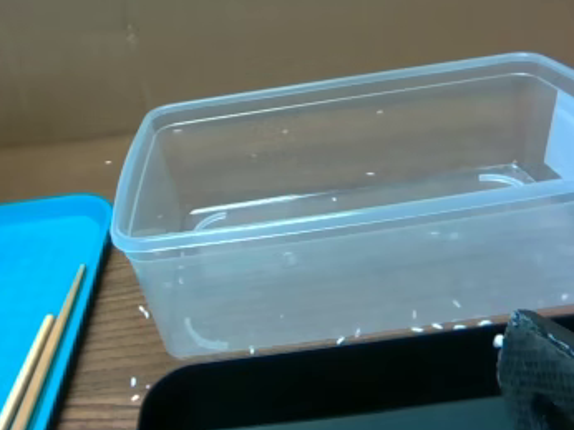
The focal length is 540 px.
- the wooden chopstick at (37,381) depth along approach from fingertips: 158 millimetres
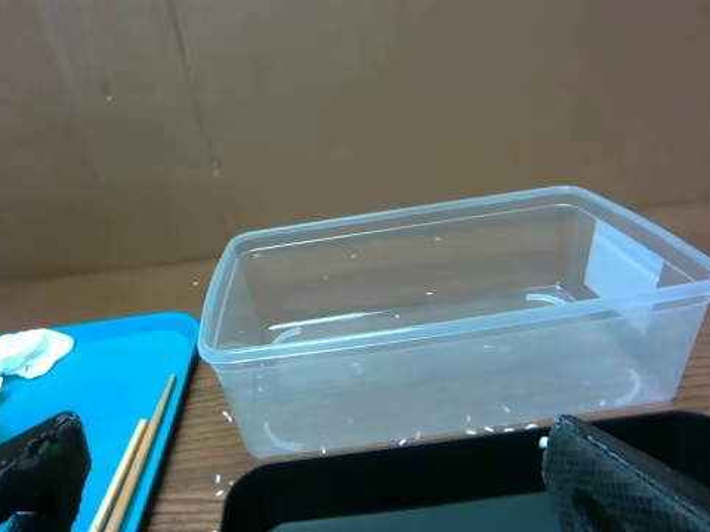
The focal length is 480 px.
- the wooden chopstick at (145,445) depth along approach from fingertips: 186 millimetres
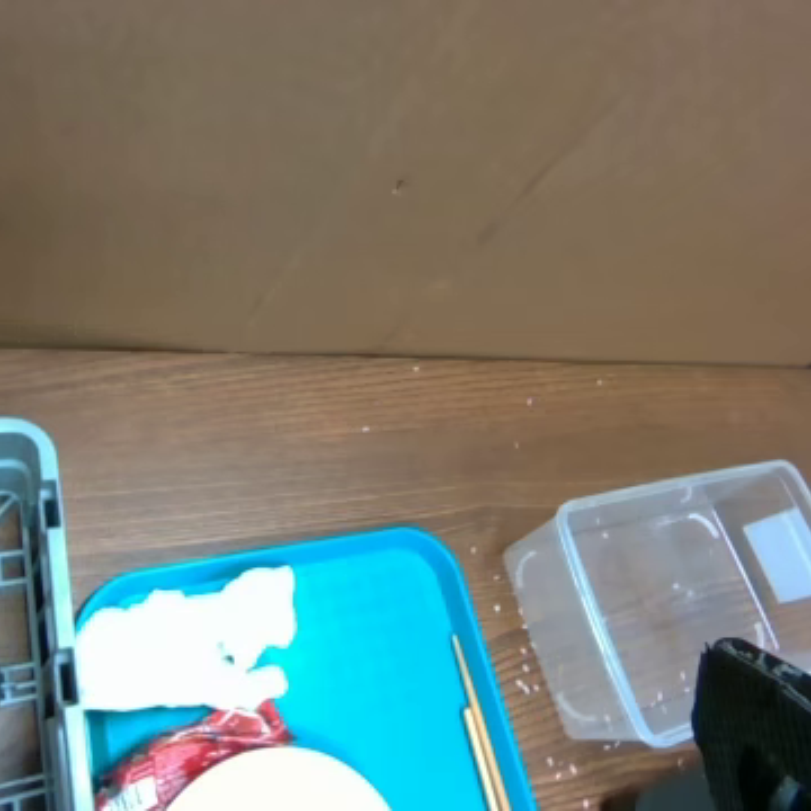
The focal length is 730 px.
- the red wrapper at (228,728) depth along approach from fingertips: 262 millimetres
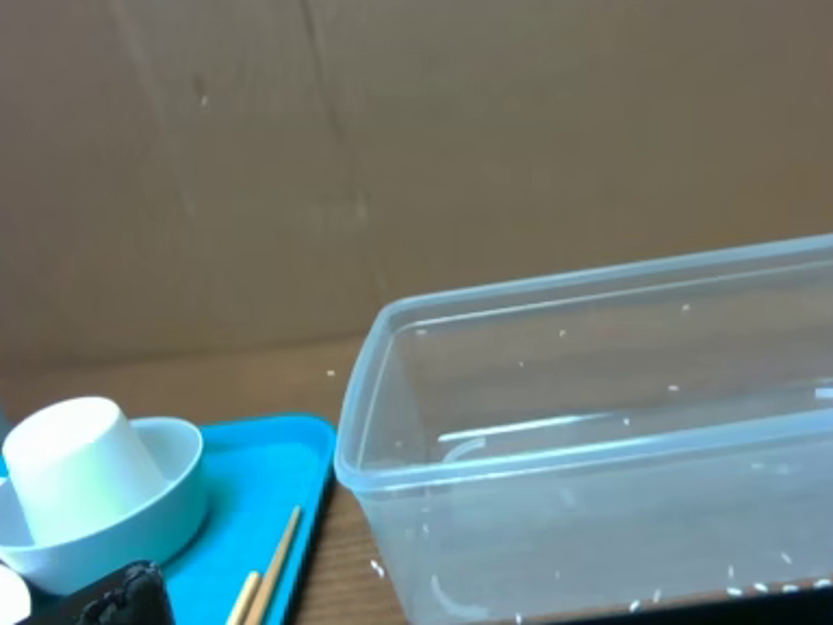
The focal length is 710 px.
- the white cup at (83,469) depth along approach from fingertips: 227 millimetres
